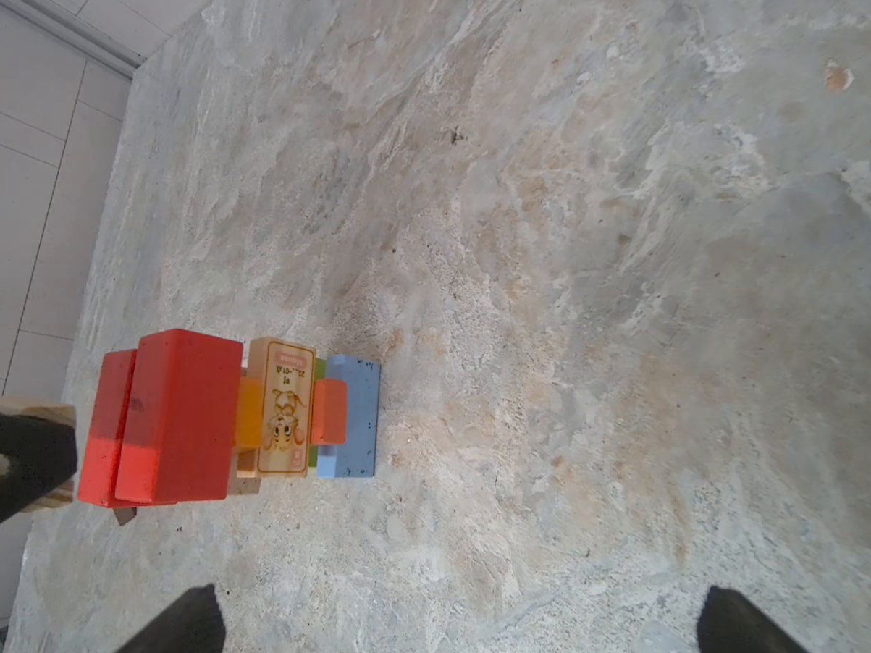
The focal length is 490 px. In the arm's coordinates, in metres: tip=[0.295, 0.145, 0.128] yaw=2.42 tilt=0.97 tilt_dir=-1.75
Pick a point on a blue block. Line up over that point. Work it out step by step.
Blue block: at (350, 460)
Spot straight below the gripper: (638, 563)
Error right in the image ~ -0.138 m
Error up in the image ~ 0.041 m
Image right, in the arm's axes = (cos(yaw), sin(yaw)) = (cos(2.42), sin(2.42)) = (-0.751, 0.661)
Image up, in the arm's axes = (-sin(yaw), cos(yaw)) = (-0.661, -0.751)
Move = error right * image right + error up * image up = -0.138 * (-0.751, 0.661) + 0.041 * (-0.661, -0.751) = (0.077, -0.122) m
New position = tip + move = (0.295, 0.145) + (0.077, -0.122) = (0.372, 0.023) m
Length of the move = sqrt(0.077**2 + (-0.122)**2) = 0.144 m
Already lined up (within 0.02 m)? 0.144 >= 0.02, so no
